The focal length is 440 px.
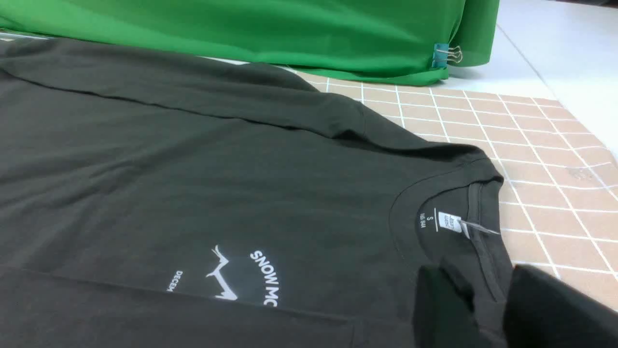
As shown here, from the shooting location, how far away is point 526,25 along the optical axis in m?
1.008

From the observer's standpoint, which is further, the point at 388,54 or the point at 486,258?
the point at 388,54

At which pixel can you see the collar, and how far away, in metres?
(483, 232), 0.381 metres

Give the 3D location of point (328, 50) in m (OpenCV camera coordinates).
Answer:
(0.015, -0.192, 0.639)

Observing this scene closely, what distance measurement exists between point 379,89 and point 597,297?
1.273 ft

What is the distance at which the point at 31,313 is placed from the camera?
0.277m

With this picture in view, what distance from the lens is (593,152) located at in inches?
20.68

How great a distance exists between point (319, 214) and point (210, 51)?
373 mm

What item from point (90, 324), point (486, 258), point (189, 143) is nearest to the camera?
point (90, 324)

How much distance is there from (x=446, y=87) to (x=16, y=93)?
56.6 centimetres

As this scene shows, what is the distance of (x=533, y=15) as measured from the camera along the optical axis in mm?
1089

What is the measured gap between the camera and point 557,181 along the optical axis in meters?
0.465

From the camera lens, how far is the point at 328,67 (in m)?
0.649

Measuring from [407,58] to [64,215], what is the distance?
1.581ft

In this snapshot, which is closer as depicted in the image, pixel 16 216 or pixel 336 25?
pixel 16 216

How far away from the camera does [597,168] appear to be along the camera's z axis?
0.495m

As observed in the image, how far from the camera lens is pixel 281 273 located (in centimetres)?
32.4

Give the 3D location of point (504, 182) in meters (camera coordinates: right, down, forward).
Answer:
(0.195, 0.001, 0.458)
